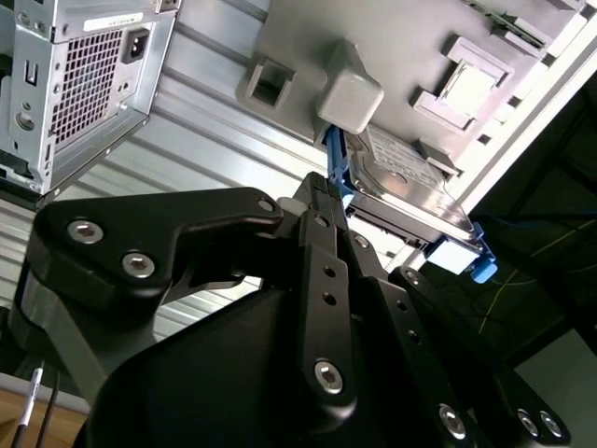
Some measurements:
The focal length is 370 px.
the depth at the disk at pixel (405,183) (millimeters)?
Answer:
I'd estimate 250mm.
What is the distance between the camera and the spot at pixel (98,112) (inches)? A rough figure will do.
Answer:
11in from the camera.
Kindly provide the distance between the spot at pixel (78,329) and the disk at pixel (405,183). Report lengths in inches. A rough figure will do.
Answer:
9in or so.
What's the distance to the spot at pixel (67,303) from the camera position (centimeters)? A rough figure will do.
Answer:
Around 7cm.
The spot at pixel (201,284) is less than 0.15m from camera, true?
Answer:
Yes
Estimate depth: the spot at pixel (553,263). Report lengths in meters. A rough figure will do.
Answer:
Roughly 1.40m.
